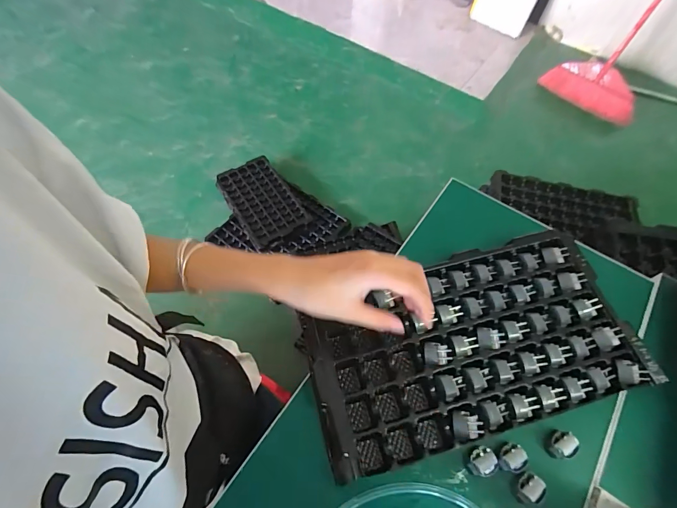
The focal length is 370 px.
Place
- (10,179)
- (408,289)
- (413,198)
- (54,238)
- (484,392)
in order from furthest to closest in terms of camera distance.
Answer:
(413,198), (484,392), (408,289), (54,238), (10,179)

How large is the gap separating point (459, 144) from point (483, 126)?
13.9 centimetres

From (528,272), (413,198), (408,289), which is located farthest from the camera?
(413,198)

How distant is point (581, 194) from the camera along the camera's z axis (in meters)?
0.95

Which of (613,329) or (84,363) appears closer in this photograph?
(84,363)

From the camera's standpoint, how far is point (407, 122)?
1794 mm

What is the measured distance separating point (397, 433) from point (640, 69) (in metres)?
2.33

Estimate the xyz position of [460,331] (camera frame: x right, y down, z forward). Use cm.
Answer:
(13.9, 8.8, 41.6)

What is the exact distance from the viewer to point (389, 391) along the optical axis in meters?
0.40

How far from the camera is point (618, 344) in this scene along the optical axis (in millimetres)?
409

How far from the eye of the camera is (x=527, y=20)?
2026 millimetres

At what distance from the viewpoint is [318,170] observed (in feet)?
5.05

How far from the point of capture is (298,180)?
1521mm

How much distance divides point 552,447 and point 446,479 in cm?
11.5

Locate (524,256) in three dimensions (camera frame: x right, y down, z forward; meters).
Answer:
(0.235, 0.002, 0.461)

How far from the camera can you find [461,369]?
39.5cm

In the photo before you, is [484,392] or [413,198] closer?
[484,392]

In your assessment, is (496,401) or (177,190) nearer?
(496,401)

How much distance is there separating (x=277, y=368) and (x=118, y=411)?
91.2 centimetres

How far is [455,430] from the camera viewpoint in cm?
36.8

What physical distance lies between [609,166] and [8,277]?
2.26 meters

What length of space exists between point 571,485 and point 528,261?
0.24 meters

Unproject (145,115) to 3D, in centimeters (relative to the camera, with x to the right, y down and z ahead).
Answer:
(-91.5, -65.8, 173.3)
